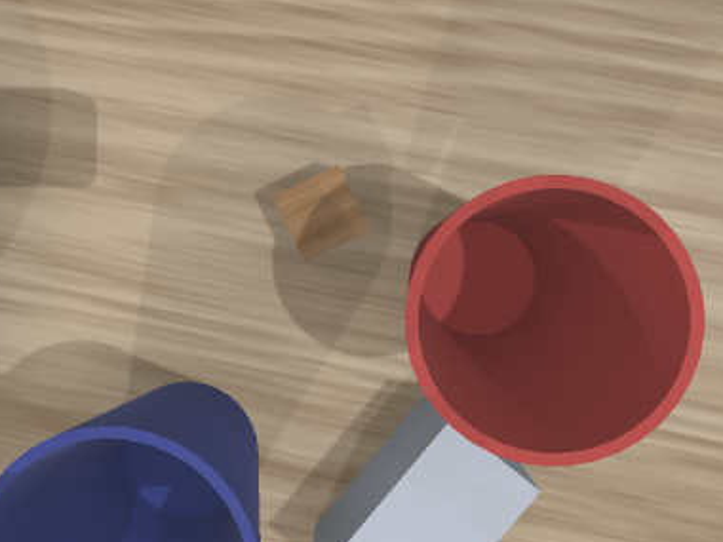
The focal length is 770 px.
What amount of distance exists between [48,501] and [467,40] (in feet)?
0.661

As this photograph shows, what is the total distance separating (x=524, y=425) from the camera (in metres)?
0.194

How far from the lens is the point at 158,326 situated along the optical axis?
275 millimetres

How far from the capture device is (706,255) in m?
0.277

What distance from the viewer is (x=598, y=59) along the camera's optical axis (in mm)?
270

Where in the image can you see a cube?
(320, 213)

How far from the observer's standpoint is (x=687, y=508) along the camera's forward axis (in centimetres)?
28.5

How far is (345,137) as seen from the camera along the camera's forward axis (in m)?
0.270

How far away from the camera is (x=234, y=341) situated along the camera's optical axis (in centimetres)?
27.6

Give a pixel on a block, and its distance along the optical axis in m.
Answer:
(413, 527), 0.237 m

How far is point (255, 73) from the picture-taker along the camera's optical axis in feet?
0.877

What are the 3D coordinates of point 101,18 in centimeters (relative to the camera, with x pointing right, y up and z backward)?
(-9.3, 9.1, -26.4)

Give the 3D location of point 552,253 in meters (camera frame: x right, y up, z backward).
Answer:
(0.060, 0.006, -0.249)
